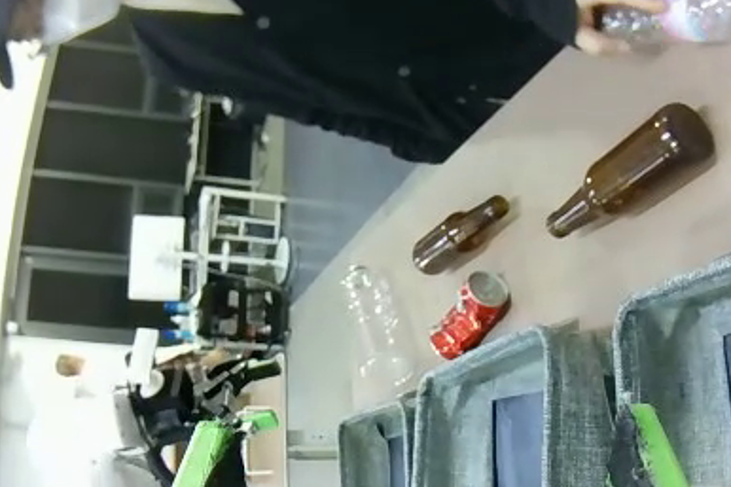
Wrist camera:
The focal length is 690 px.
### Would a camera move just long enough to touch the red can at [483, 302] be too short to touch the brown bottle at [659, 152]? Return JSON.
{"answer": "no"}

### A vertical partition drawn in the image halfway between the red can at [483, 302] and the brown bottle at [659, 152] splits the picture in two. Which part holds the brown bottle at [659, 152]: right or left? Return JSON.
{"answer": "right"}

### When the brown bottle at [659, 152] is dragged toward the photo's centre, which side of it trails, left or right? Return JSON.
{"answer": "right"}

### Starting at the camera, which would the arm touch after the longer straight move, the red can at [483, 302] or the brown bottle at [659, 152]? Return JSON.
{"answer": "the red can"}

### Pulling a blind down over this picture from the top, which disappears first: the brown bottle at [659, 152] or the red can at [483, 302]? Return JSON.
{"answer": "the brown bottle"}

